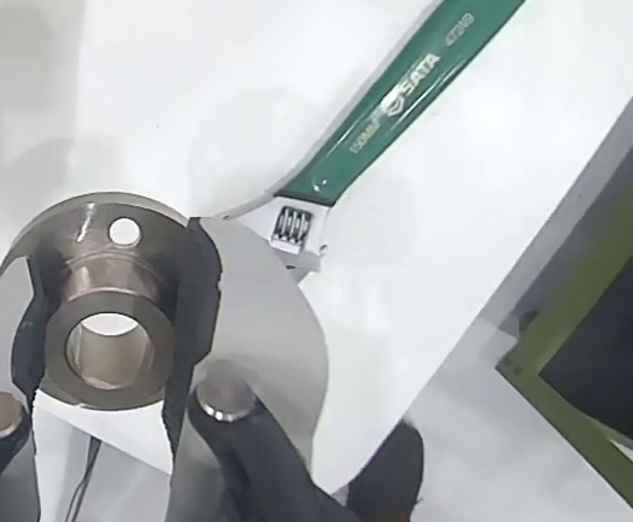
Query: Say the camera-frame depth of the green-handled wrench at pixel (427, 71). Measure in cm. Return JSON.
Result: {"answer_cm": 22}
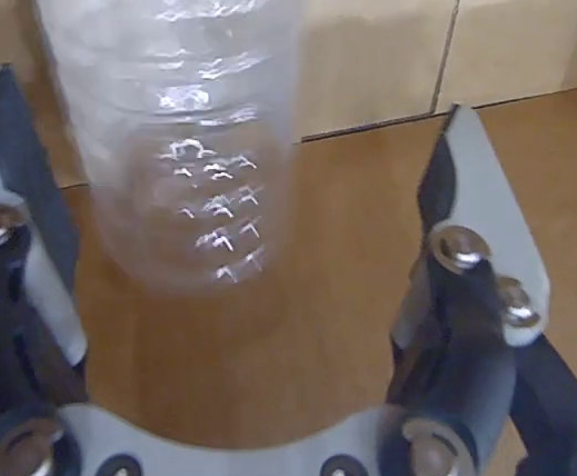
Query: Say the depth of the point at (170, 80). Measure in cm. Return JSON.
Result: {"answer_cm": 12}
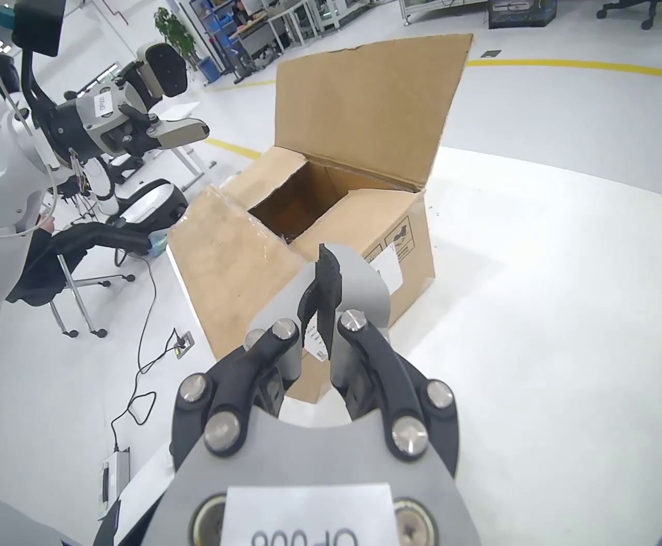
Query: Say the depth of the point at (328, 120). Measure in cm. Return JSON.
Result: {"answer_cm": 31}
